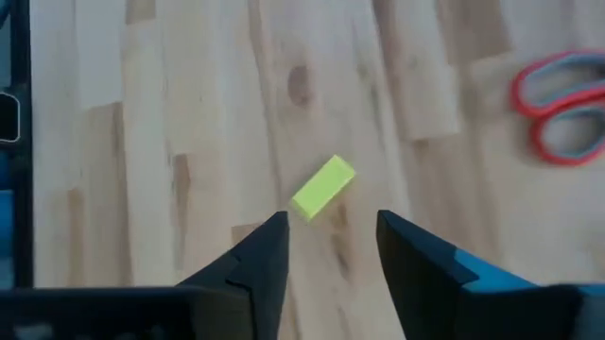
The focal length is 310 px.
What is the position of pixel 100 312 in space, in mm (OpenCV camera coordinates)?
(-24, 16, 35)

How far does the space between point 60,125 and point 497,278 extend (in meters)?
0.339

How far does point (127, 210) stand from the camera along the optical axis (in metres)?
0.248

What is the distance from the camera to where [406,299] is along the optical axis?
0.083 metres

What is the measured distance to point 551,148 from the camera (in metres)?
0.200

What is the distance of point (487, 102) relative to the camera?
210mm

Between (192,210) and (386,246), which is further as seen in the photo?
(192,210)

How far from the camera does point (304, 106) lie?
232mm

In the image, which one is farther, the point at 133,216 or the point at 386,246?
the point at 133,216

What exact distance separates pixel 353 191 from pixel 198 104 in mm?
142

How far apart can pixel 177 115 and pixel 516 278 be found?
0.819 ft

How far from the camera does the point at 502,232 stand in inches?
7.85

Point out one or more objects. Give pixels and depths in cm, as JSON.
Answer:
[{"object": "red-handled scissors", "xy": [562, 106], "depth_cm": 20.2}]

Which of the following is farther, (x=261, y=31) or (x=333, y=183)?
(x=261, y=31)

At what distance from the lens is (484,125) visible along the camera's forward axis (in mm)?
209

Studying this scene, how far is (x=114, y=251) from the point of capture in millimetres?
246

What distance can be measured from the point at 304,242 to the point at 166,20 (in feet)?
0.727

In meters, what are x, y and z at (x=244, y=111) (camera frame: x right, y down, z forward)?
(-0.051, -0.047, 0.240)
